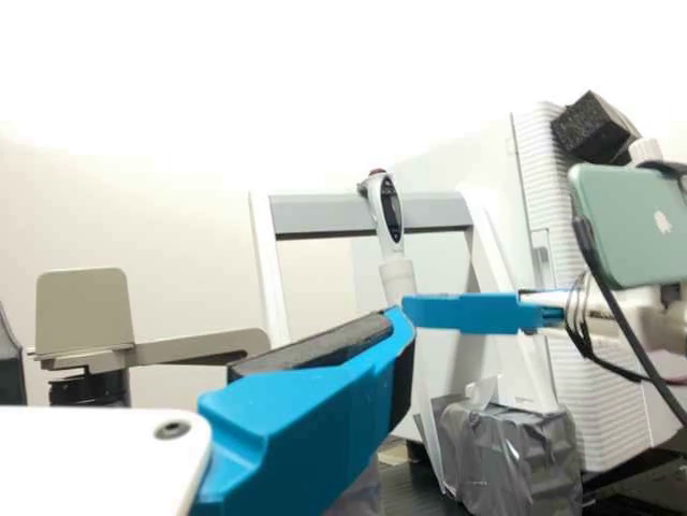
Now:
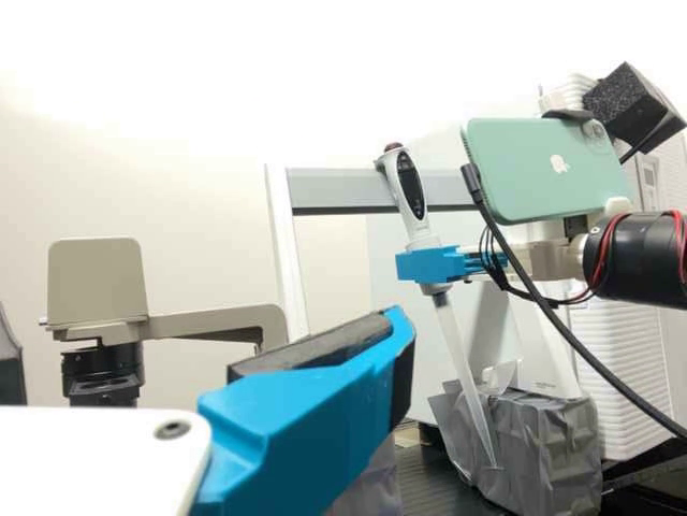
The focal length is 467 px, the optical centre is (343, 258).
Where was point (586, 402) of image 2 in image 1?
[564, 416]
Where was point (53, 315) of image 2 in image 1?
[41, 345]
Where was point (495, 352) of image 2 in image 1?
[476, 368]
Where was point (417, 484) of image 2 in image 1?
[404, 502]
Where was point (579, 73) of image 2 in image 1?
[547, 101]
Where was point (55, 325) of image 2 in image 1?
[43, 354]
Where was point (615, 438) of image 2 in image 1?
[593, 449]
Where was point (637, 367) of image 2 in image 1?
[611, 379]
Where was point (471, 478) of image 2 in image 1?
[457, 494]
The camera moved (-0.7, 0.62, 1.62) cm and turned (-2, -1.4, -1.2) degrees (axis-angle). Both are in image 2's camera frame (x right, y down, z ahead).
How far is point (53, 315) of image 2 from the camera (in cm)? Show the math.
Same point in image 1: (41, 345)
Lens distortion: small
Without the rotation = (41, 345) rotated by (2, 1.4, 1.2) degrees = (57, 321)
Parallax in y = 321 - 315 = 6 px, too small to triangulate
Estimated depth ≈ 35.9 cm
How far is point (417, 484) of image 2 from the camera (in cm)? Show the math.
Same point in image 1: (404, 502)
Lens distortion: small
Without the rotation = (404, 502) rotated by (2, 1.4, 1.2) degrees = (410, 484)
Parallax in x = 410 - 417 = -7 px, too small to triangulate
Estimated depth ≈ 59.2 cm
